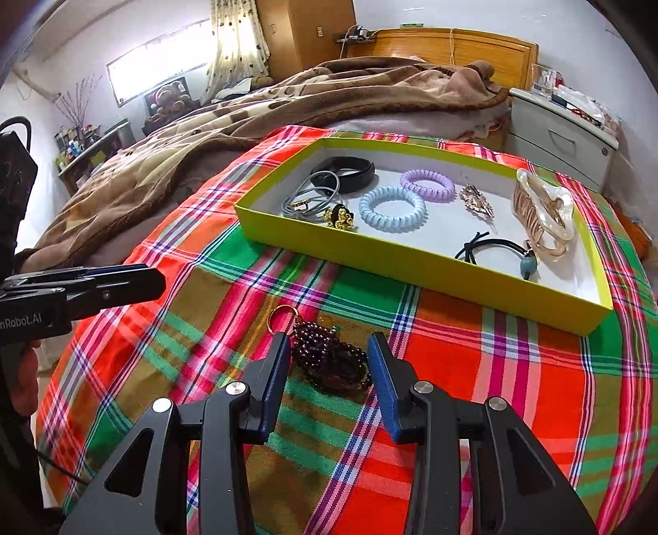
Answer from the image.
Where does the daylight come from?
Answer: Daylight comes through the window at the upper left.
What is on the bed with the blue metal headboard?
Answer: The headboard is brown wood; a brown striped blanket is on the bed.
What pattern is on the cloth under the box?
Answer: It has a multicoloured plaid pattern with red, green and white among its colours.
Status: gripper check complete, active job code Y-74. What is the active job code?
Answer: Y-74
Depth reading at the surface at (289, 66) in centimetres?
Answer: 151.0cm.
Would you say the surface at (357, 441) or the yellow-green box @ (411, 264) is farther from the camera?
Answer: The yellow-green box @ (411, 264).
